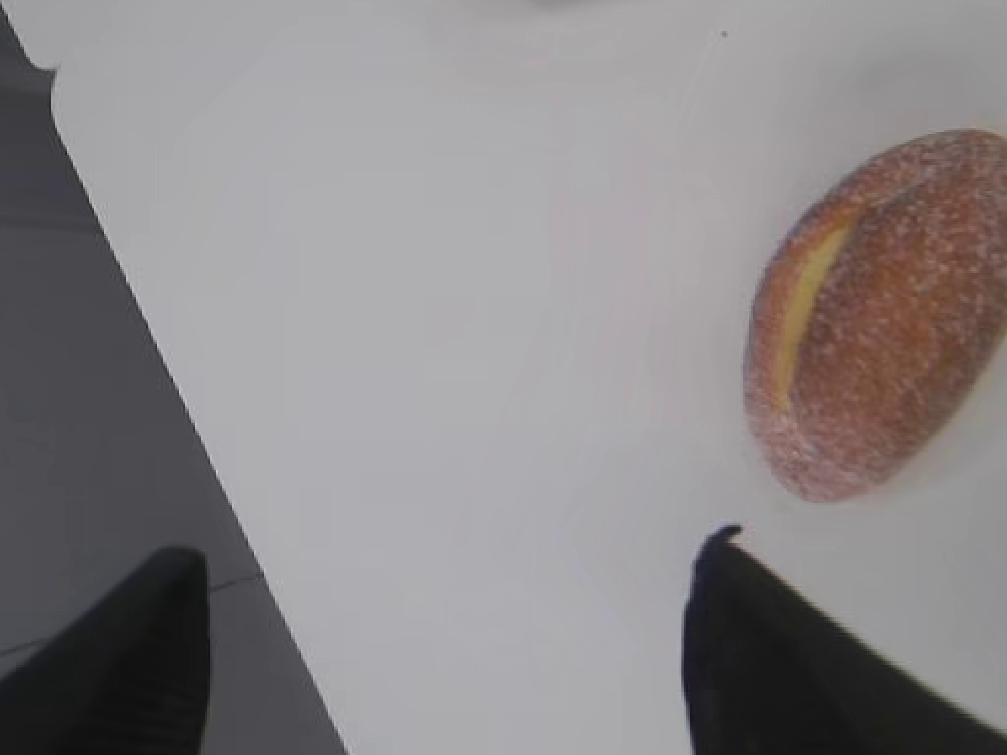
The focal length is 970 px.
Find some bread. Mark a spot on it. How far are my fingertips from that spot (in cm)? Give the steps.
Where the fingertips would meet: pixel (444, 614), depth ≈ 12.0 cm
Bread: pixel (889, 293), depth ≈ 25.4 cm
Forward = object depth − fingertip depth = 25.4 − 12.0 = 13.4 cm
Right of the fingertips ≈ 11.8 cm
Down from the fingertips ≈ -4.9 cm
Distance = √(forward² + right² + down²) = √(13.4² + 11.8² + (-4.9)²) = 18.5 cm
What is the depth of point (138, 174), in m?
0.54
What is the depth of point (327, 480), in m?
0.46
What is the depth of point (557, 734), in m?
0.39
